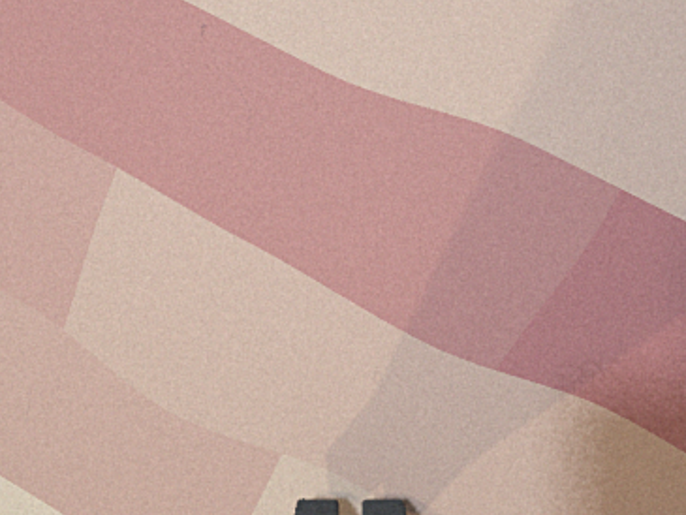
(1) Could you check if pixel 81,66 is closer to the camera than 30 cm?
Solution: yep
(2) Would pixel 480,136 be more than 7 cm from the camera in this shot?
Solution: yep
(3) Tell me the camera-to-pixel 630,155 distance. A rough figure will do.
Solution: about 14 cm
